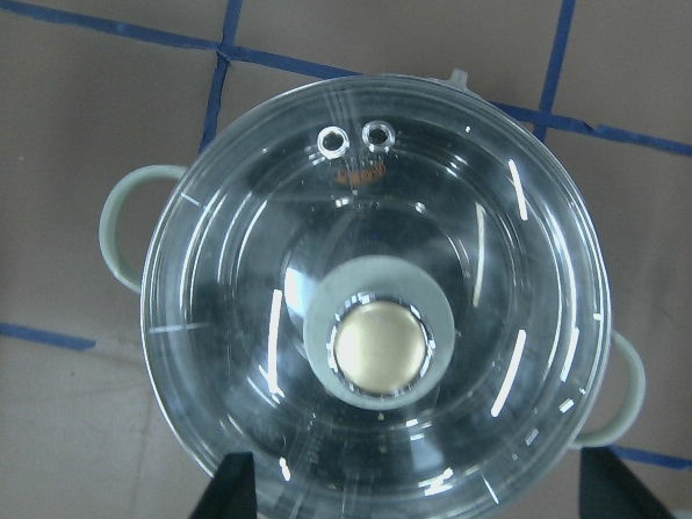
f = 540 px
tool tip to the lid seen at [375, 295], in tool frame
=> Roughly 0.011 m left, 0.039 m up and 0.068 m forward.
